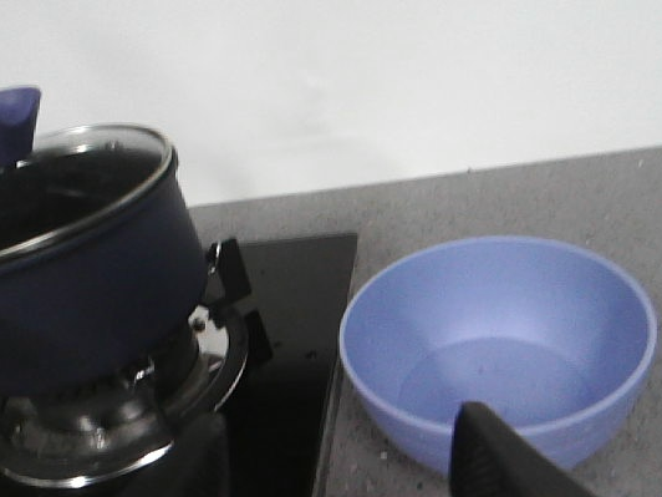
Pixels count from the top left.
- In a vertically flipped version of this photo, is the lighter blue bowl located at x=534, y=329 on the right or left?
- Right
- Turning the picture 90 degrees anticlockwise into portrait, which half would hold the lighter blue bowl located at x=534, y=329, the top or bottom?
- Top
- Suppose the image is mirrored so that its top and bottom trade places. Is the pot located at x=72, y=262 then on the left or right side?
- Left
